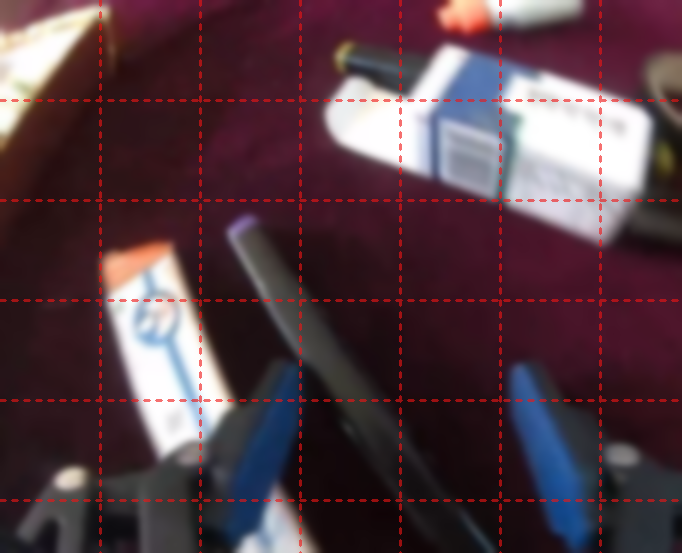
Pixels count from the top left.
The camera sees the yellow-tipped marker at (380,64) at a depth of 171 millimetres.
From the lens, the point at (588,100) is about 120 millimetres away.
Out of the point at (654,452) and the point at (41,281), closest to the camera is the point at (654,452).
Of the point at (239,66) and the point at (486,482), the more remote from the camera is the point at (239,66).
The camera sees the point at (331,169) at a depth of 171 millimetres.
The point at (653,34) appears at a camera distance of 168 millimetres.
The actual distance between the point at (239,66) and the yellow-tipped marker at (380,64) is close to 86 millimetres.
